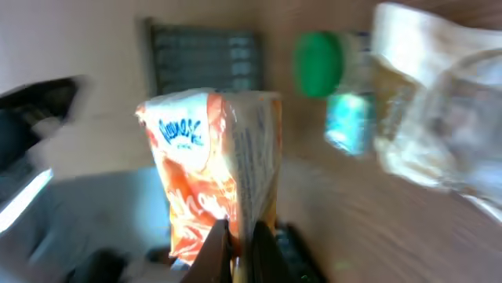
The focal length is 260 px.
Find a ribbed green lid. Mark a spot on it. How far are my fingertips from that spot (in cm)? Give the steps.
Where the fingertips would meet: at (248, 234), depth: about 9.5 cm
Ribbed green lid: at (319, 62), depth: about 23.9 cm
Forward = object depth - fingertip depth = 23.9 - 9.5 = 14.4 cm
Right of the fingertips: about 6.7 cm
Down from the fingertips: about -10.8 cm
Distance = sqrt(forward^2 + right^2 + down^2) = sqrt(14.4^2 + 6.7^2 + (-10.8)^2) = 19.2 cm
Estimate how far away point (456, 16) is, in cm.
19.0
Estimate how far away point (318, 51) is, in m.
0.239
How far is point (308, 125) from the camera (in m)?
0.422
